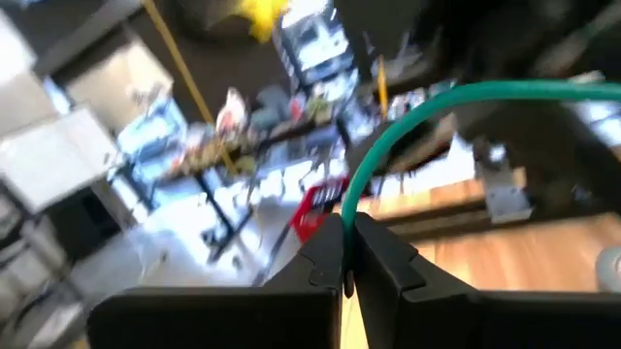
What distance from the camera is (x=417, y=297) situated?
2.18 inches

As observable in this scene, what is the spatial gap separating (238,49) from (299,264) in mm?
3882

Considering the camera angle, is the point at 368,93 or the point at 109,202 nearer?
the point at 368,93

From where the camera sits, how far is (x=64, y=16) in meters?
3.58

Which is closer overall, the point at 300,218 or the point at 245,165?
the point at 300,218

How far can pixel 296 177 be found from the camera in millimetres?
3680

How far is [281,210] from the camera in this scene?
3128mm

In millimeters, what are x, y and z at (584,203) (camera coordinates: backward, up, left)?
(-419, -34, -366)

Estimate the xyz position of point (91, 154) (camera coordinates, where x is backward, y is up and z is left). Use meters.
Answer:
(-3.994, 0.295, 2.847)

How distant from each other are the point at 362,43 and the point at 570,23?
2.860 feet

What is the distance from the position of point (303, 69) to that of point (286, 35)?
0.39m

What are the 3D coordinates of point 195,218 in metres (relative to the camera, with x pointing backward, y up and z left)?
(-4.028, -0.527, 1.515)

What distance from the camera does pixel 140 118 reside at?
4.09m

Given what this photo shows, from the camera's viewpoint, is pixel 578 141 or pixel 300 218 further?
pixel 300 218

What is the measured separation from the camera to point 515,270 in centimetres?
40.1

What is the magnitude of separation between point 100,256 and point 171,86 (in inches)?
100.85

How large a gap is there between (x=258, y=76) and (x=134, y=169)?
232.1 centimetres

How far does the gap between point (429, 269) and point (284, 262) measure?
230.4cm

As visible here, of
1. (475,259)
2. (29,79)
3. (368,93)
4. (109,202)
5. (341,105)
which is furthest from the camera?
(109,202)

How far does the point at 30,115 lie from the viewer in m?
3.56

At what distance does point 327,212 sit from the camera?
2296mm

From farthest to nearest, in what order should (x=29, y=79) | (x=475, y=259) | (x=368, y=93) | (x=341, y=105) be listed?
(x=29, y=79)
(x=341, y=105)
(x=368, y=93)
(x=475, y=259)

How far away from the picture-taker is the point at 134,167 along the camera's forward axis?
441.6 centimetres
